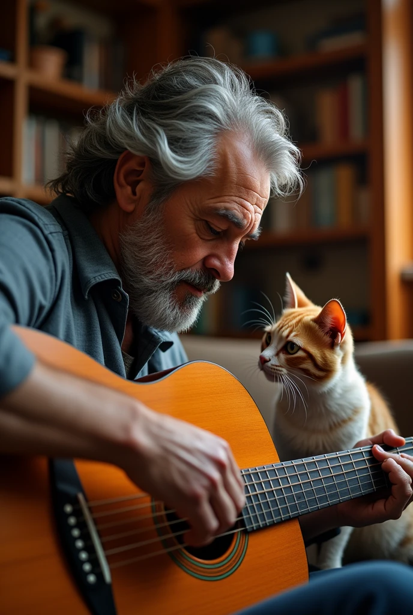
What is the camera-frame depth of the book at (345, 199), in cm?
305.1
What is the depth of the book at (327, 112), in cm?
310.9
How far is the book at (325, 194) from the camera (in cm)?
312.3
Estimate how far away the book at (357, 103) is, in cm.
298.2
